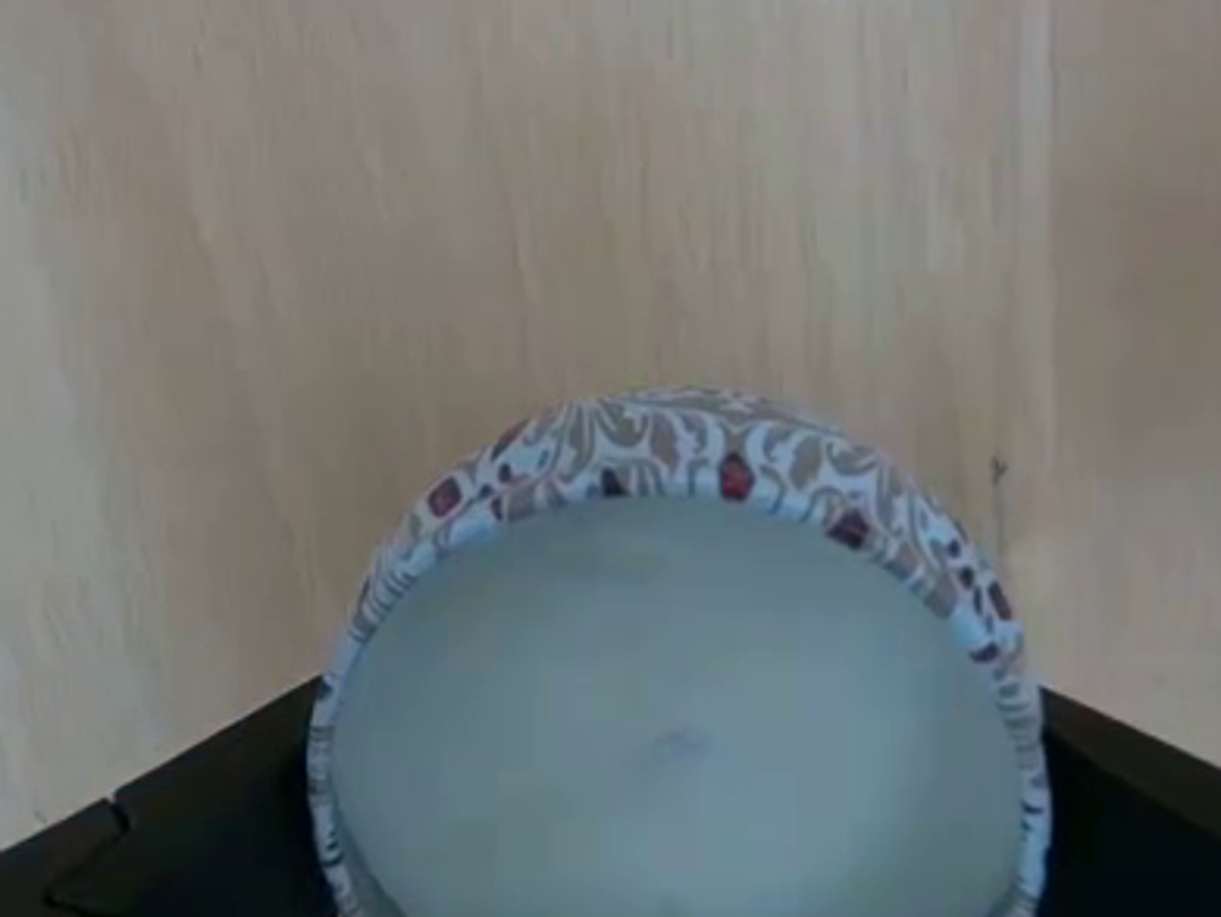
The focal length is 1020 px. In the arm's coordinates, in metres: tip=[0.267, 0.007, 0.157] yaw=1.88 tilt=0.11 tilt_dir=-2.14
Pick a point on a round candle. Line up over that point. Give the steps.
Round candle: at (684, 777)
Where the gripper would land: (649, 710)
Error right in the picture ≈ 0.003 m
Error up in the picture ≈ 0.000 m
Picture right, in the arm's axes = (cos(yaw), sin(yaw)) = (cos(1.88), sin(1.88)) = (-0.304, 0.953)
Picture up, in the arm's axes = (-sin(yaw), cos(yaw)) = (-0.953, -0.304)
Move = error right × picture right + error up × picture up = 0.003 × (-0.304, 0.953) + 0.000 × (-0.953, -0.304) = (-0.001, 0.003) m
New position = tip + move = (0.267, 0.007) + (-0.001, 0.003) = (0.266, 0.010) m
Distance to move = √((-0.001)² + 0.003²) = 0.003 m
Lined up to begin with (within 0.02 m)? 0.003 < 0.02, so yes
